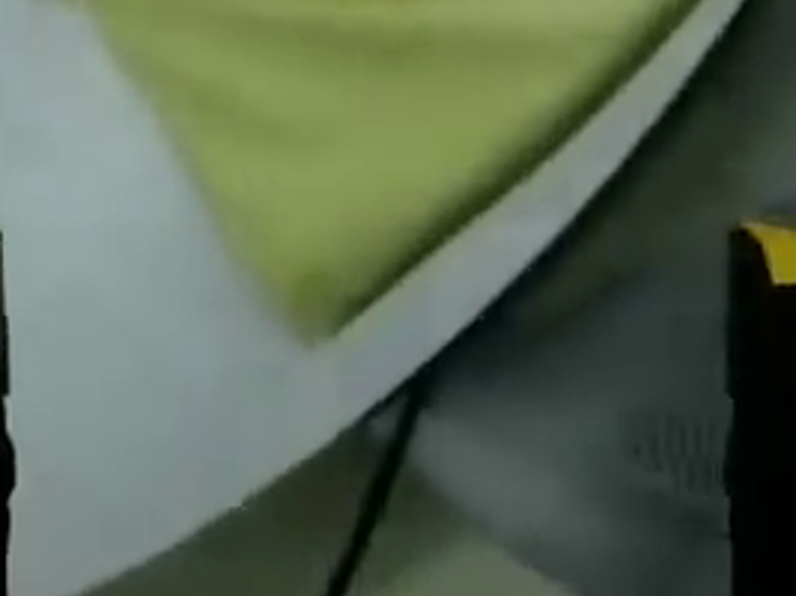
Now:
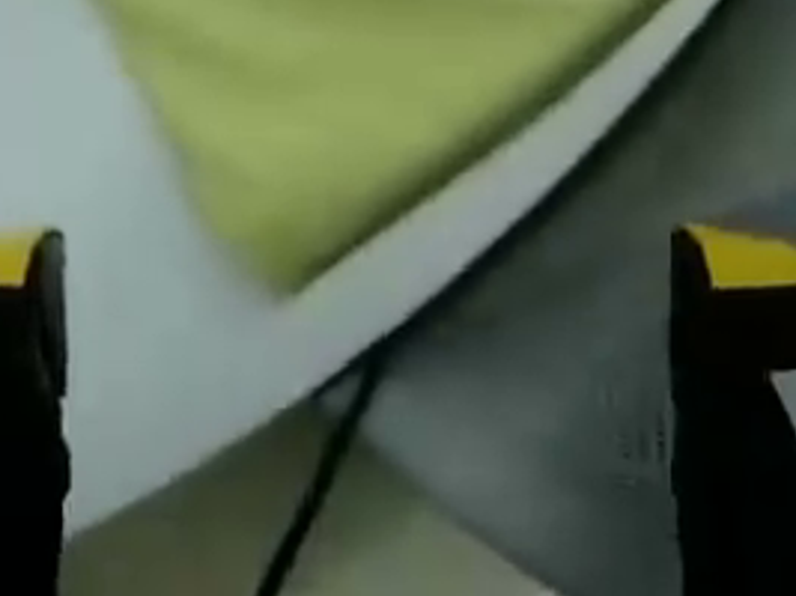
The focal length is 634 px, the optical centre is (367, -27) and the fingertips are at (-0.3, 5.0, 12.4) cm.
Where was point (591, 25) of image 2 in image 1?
[611, 48]
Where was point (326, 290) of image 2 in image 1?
[362, 330]
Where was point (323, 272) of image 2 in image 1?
[359, 313]
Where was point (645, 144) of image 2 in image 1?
[667, 161]
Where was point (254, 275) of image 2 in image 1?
[289, 320]
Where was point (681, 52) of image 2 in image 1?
[702, 64]
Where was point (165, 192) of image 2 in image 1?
[201, 247]
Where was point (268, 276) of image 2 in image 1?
[301, 320]
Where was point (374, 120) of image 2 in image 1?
[401, 163]
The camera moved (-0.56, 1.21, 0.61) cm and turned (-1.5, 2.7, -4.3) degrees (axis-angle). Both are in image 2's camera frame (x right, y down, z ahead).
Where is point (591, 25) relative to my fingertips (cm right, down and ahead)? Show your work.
Same point in image 1: (611, 48)
Lens distortion: too large to triangulate
Depth by eye ≈ 25.1 cm
Right of the camera ≈ 9.3 cm
Down from the camera ≈ 2.2 cm
Offset = (right, down, depth) − fingertips = (9.3, 2.2, 25.1) − (-0.3, 5.0, 12.4) = (9.6, -2.8, 12.7) cm
Between the fingers? no
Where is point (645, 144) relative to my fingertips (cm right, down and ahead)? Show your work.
Same point in image 1: (667, 161)
Lens distortion: too large to triangulate
Depth by eye ≈ 24.8 cm
Right of the camera ≈ 12.0 cm
Down from the camera ≈ 7.4 cm
Offset = (right, down, depth) − fingertips = (12.0, 7.4, 24.8) − (-0.3, 5.0, 12.4) = (12.3, 2.4, 12.4) cm
Between the fingers? no
